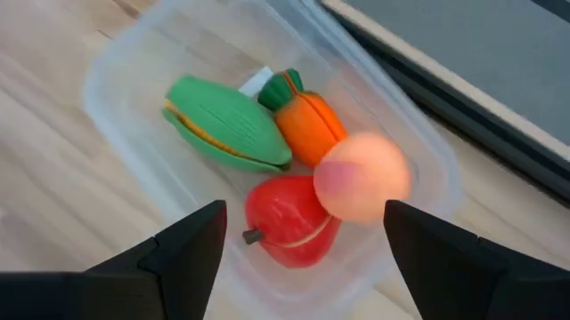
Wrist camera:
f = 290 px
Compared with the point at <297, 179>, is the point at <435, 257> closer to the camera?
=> yes
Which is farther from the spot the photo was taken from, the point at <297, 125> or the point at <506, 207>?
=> Looks like the point at <506, 207>.
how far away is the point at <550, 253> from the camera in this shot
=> I'd say 216 mm.
